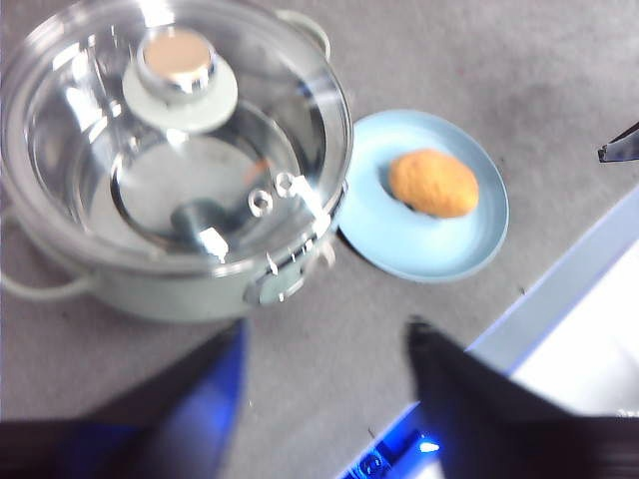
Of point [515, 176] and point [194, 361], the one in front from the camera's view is point [194, 361].
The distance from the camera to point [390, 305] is 0.438 meters.
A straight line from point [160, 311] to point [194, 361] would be 0.253 meters long.
